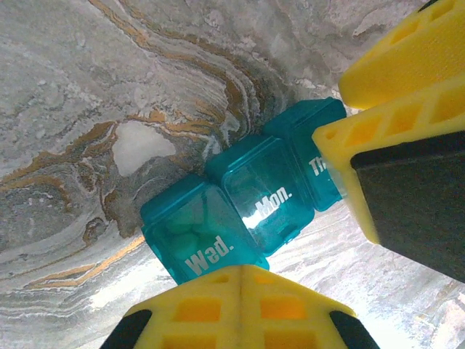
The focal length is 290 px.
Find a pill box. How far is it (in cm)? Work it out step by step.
Pixel: (194, 230)
Endpoints: (163, 263), (237, 215)
Size in the image = √((237 − 163)² + (263 − 215)²) = 88 px
Real size ≈ 2.9 cm
Distance from the camera = focal length × real size ÷ size in the image = 290 × 2.9 ÷ 88 = 9.6 cm
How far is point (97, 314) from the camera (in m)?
0.11
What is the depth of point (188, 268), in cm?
9.5
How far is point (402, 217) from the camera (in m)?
0.07
